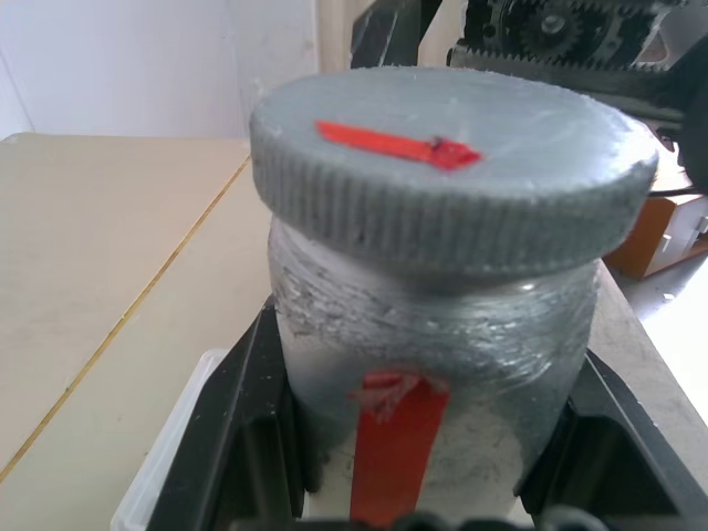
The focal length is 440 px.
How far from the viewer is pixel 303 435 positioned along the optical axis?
0.213ft

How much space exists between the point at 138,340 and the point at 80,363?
1.50 inches

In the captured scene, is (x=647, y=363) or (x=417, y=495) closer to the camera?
(x=417, y=495)

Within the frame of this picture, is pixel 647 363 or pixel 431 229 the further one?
pixel 647 363

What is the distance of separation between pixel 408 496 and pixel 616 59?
112mm

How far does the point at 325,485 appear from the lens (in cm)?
6.6

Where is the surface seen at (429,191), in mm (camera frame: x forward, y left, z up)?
(49, -8, 8)

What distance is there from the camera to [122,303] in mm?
338

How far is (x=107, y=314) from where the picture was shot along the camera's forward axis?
0.33 metres

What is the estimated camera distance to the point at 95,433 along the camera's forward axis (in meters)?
0.24

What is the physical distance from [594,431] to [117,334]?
323 mm

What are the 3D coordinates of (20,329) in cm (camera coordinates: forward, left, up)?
(31.6, 24.6, -4.5)

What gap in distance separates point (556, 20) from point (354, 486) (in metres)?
0.12

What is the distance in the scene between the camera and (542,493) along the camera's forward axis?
0.216ft

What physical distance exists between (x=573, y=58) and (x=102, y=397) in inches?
11.56

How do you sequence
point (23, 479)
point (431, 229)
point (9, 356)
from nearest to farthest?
point (431, 229), point (23, 479), point (9, 356)

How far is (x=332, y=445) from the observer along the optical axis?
6.1cm

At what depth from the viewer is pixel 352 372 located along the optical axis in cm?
5.5

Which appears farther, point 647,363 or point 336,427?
point 647,363

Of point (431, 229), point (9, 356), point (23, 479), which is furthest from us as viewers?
point (9, 356)

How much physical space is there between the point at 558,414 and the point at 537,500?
1.6 cm

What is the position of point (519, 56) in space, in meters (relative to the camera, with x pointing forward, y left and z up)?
(0.118, -0.045, 0.058)

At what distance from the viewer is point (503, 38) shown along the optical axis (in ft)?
0.39
